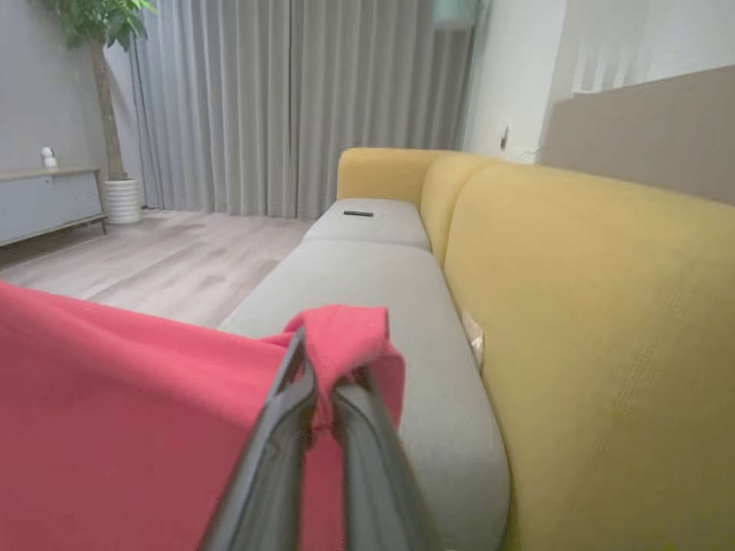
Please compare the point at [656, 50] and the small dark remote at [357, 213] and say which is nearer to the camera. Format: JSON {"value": "point at [656, 50]"}
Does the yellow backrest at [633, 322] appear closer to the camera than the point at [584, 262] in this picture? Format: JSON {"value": true}
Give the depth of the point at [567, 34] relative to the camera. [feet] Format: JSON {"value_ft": 4.7}
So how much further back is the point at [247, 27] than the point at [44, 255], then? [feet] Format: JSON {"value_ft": 3.6}
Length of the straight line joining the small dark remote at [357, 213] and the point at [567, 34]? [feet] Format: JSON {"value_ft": 3.4}
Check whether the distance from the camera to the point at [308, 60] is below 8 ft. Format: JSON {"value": false}
